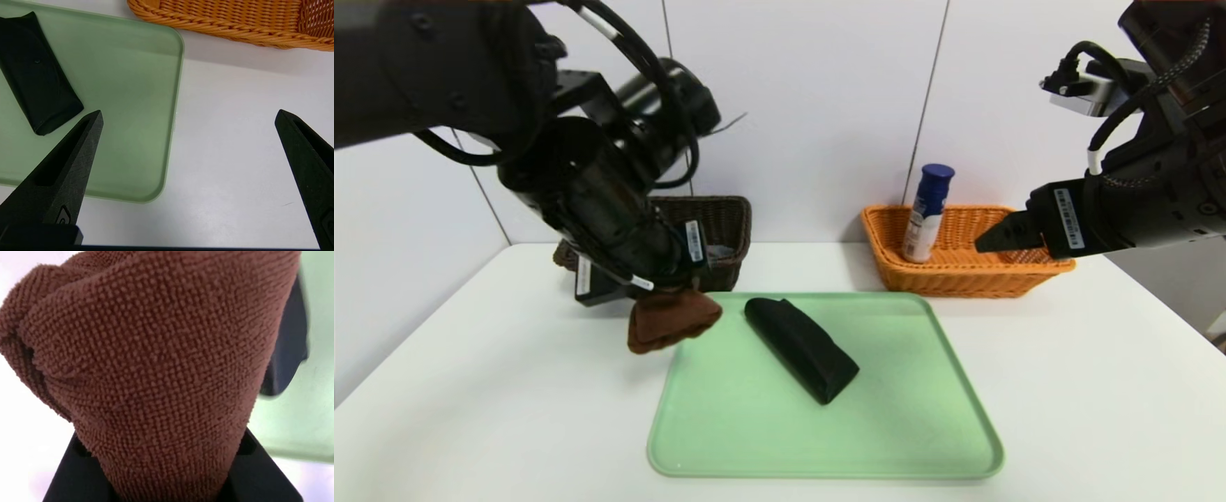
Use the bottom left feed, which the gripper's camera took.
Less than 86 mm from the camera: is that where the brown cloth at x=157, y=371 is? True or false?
true
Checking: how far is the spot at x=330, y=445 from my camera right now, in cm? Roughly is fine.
37 cm
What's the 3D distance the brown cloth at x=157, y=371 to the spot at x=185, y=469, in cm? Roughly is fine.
3 cm
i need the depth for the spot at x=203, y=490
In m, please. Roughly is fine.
0.07 m
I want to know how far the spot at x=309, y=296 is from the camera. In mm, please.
302 mm
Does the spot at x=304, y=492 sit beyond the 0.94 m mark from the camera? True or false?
false
